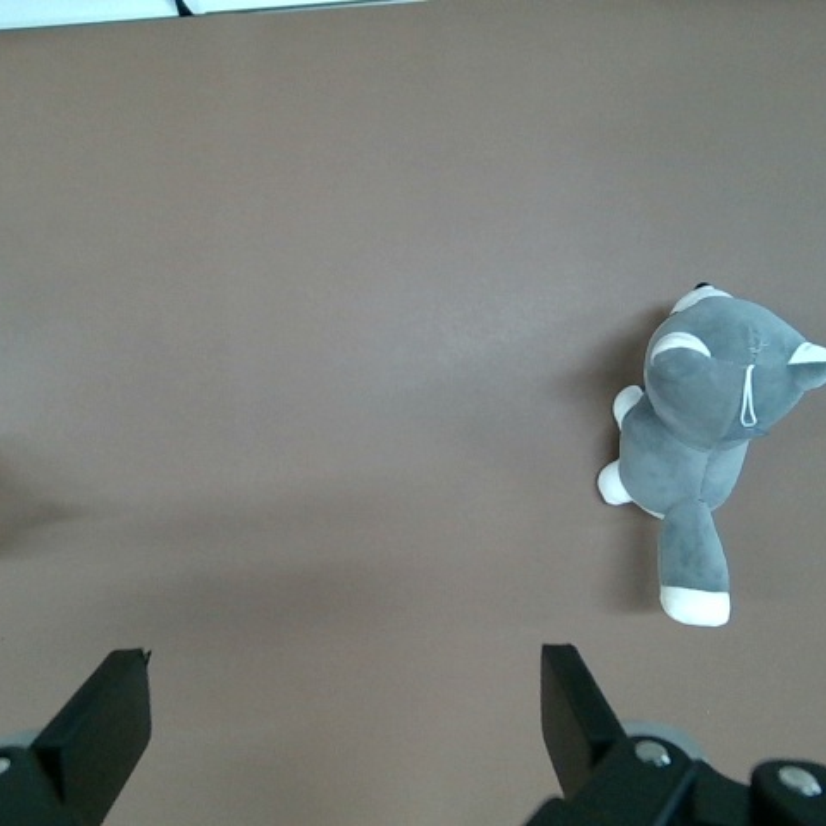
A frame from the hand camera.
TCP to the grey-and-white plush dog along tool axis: 32 centimeters.
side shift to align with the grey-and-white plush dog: 26 centimeters right.
